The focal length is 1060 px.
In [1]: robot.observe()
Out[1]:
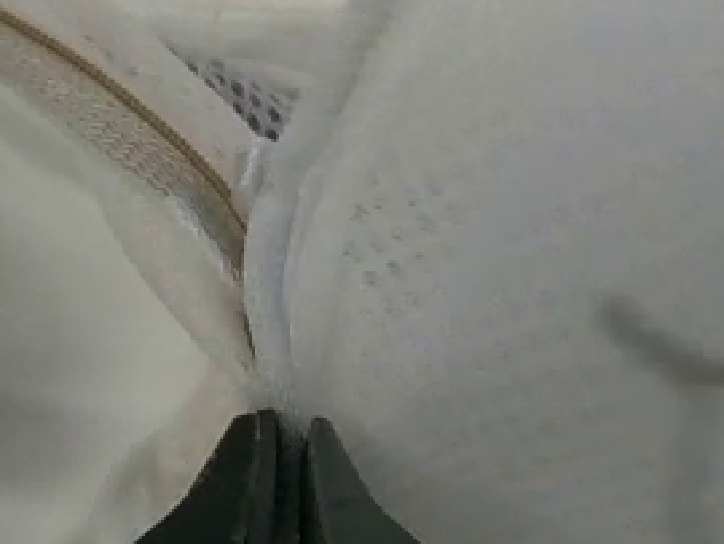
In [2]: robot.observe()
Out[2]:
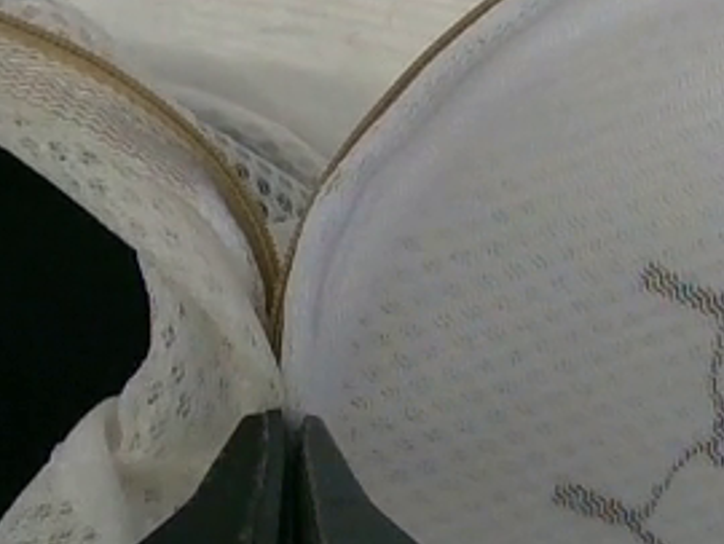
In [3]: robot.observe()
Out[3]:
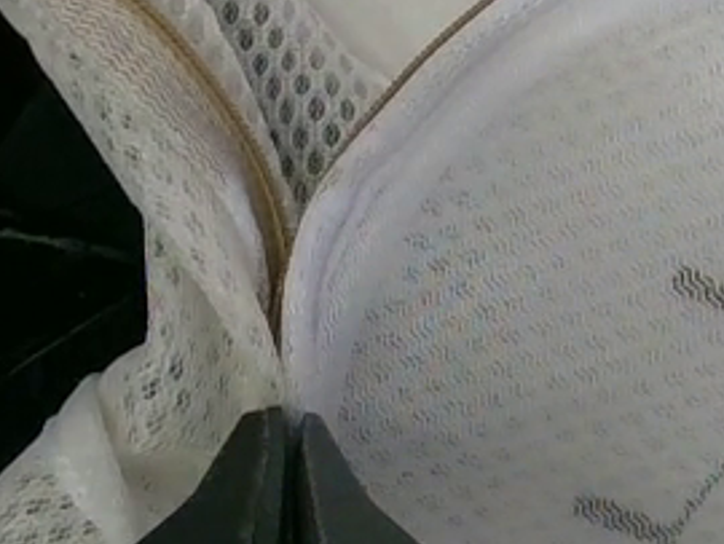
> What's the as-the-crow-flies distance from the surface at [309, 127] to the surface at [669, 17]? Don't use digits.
six centimetres
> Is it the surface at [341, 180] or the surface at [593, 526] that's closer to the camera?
the surface at [341, 180]
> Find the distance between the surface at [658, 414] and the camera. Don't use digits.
seventeen centimetres
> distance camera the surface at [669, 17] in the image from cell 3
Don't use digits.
sixteen centimetres
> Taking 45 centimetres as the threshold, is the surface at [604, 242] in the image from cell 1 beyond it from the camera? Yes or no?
no
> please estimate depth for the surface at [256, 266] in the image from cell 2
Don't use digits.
fifteen centimetres
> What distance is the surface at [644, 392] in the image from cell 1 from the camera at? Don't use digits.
twenty centimetres
